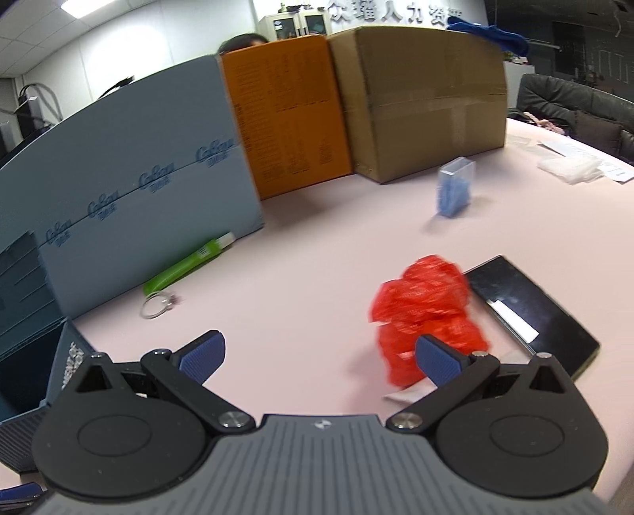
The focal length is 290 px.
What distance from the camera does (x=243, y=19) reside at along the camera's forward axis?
2666mm

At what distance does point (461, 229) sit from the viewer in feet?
1.135

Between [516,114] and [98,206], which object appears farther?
[516,114]

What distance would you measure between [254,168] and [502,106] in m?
0.562

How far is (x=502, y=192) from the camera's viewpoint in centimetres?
40.6

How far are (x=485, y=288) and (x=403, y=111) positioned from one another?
32.9 centimetres

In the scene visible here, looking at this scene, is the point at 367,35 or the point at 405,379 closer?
the point at 405,379

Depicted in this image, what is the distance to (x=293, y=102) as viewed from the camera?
1.478ft

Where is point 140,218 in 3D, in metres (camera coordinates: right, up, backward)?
(-0.241, 0.059, -0.340)

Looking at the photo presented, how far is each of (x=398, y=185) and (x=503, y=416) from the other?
0.468 metres

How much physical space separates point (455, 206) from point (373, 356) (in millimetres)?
252

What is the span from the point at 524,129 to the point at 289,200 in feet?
2.581

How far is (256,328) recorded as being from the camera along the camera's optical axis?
280 millimetres

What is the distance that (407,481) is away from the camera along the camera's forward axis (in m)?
0.039

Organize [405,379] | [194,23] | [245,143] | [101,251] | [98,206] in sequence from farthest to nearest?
[194,23] → [245,143] → [101,251] → [98,206] → [405,379]

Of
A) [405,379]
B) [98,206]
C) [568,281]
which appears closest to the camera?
[405,379]

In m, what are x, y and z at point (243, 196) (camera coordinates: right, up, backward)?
(-0.108, 0.093, -0.400)

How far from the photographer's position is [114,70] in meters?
2.344

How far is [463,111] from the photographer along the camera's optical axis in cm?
47.5

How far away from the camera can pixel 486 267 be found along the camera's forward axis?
0.270m

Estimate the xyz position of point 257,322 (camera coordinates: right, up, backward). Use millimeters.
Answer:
(-63, -60, -287)

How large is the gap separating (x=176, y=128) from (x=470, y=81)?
53.1 centimetres

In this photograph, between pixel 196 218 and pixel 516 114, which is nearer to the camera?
pixel 196 218
